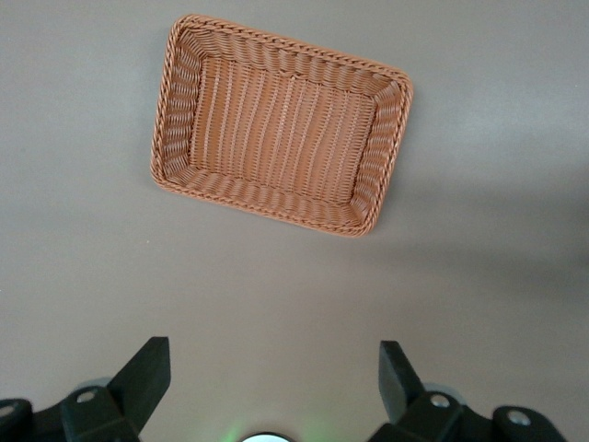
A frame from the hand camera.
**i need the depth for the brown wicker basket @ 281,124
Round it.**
56 cm

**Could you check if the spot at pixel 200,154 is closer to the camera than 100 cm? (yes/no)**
yes

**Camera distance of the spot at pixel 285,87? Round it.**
55 cm

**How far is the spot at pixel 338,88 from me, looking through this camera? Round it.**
54 cm

